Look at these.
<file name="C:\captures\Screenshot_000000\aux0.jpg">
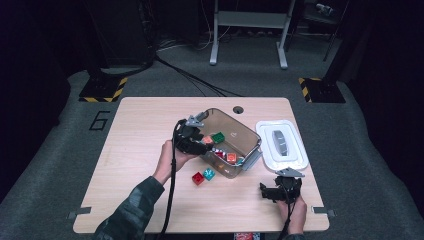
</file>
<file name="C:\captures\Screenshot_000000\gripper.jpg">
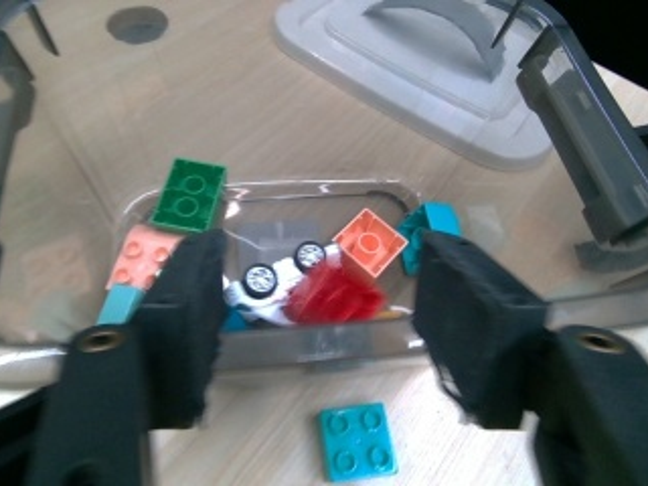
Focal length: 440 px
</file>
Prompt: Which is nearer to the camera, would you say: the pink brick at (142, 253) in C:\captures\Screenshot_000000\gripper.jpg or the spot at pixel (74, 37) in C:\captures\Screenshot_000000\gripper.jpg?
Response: the spot at pixel (74, 37) in C:\captures\Screenshot_000000\gripper.jpg

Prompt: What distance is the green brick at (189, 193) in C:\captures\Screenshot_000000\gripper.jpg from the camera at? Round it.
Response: about 25 centimetres

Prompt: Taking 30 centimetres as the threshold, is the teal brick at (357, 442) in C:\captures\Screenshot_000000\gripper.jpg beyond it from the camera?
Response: no

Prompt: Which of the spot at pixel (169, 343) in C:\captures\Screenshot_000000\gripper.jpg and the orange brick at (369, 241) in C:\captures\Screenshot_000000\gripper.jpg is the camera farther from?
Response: the orange brick at (369, 241) in C:\captures\Screenshot_000000\gripper.jpg

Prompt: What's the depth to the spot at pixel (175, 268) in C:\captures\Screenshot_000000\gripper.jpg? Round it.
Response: about 8 centimetres

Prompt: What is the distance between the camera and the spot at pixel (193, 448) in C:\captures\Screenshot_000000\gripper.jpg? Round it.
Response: about 21 centimetres

